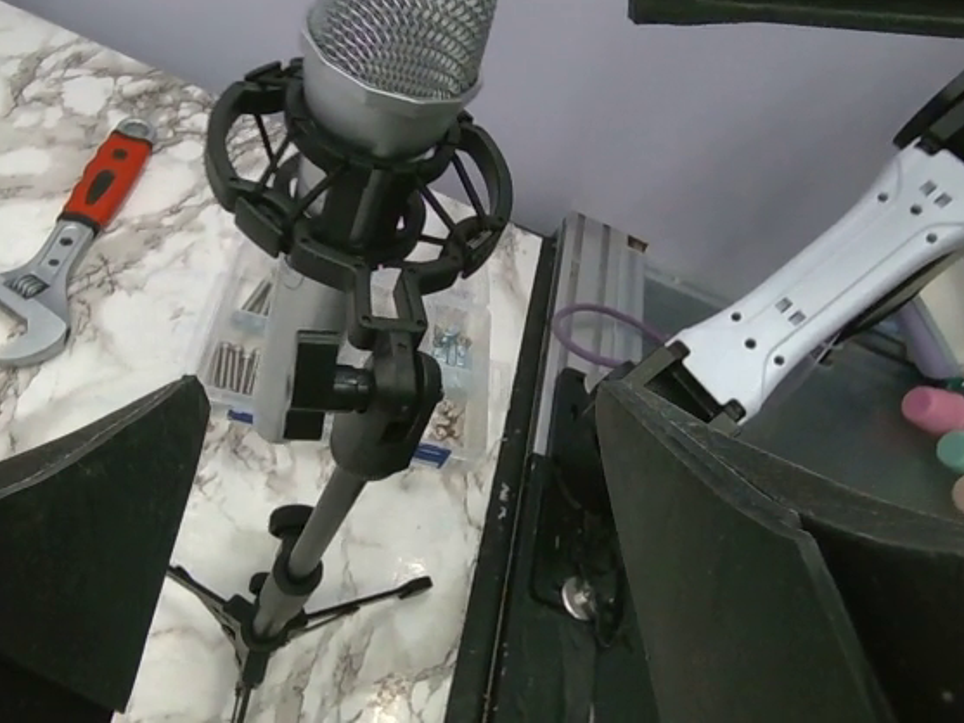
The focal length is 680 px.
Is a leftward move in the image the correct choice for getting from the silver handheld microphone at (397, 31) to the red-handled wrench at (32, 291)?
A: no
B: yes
B: yes
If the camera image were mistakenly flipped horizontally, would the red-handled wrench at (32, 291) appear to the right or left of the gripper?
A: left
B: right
B: right
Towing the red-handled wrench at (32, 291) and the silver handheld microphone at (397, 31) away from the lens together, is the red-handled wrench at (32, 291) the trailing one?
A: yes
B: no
B: no
